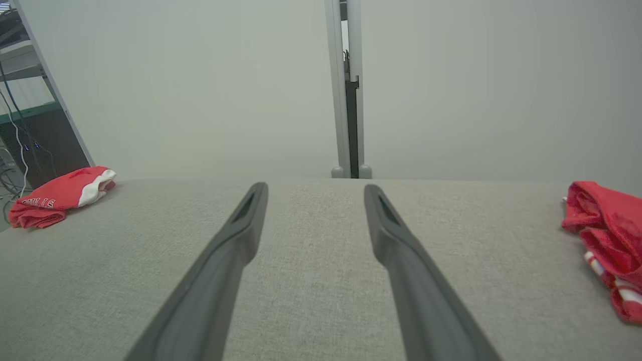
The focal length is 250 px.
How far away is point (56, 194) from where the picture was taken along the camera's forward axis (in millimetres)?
426

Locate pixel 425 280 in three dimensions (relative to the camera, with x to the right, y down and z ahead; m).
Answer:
(0.029, 0.023, 0.067)

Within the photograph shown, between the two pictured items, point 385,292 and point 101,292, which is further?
point 101,292

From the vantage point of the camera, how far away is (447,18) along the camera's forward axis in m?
0.55

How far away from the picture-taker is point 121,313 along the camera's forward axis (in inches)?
8.74

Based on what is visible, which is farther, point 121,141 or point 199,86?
point 121,141

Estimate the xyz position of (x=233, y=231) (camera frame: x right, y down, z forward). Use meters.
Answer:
(-0.030, 0.012, 0.082)

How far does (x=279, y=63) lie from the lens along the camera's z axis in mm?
666

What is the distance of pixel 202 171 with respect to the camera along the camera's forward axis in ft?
2.92

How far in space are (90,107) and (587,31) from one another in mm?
1482

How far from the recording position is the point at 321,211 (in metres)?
0.34

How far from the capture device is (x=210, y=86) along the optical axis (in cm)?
73.4

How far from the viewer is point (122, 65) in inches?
29.83

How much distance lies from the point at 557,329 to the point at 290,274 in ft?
0.71

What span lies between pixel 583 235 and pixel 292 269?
0.952ft

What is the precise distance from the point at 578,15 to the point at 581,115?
22.3 cm

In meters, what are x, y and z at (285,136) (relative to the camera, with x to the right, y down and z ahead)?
(-0.117, -0.192, 0.762)

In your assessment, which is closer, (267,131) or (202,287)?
(202,287)

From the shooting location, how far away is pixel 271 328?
7.65 inches

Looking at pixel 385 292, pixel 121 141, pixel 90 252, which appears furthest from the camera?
pixel 121 141

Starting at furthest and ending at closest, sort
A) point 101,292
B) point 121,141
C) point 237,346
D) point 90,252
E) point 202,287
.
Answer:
point 121,141 > point 90,252 > point 101,292 > point 237,346 > point 202,287

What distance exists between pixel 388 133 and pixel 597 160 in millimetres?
542

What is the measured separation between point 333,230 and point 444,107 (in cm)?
53.8
